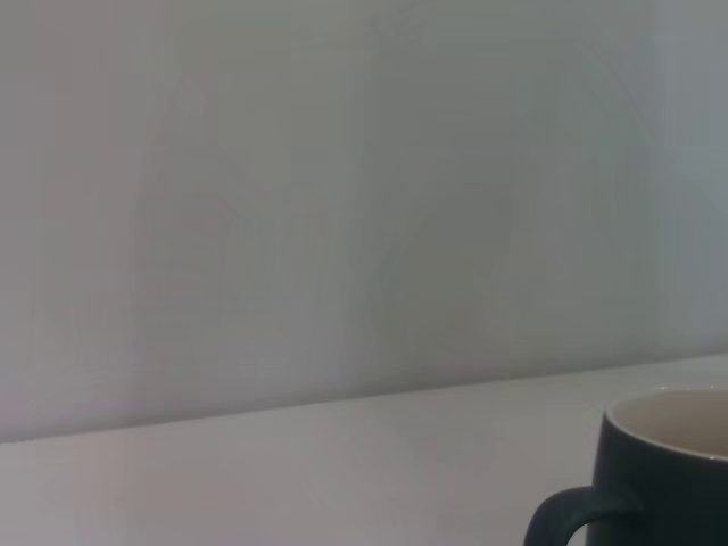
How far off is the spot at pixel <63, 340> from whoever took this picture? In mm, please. Approximately 504 mm.
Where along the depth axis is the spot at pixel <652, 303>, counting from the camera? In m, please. Approximately 0.640 m.
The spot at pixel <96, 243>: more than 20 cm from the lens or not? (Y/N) Y.
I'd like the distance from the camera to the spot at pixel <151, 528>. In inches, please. Approximately 15.7 in.
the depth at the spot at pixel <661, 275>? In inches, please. Approximately 25.0 in.
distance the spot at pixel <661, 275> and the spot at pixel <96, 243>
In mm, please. Approximately 483 mm.
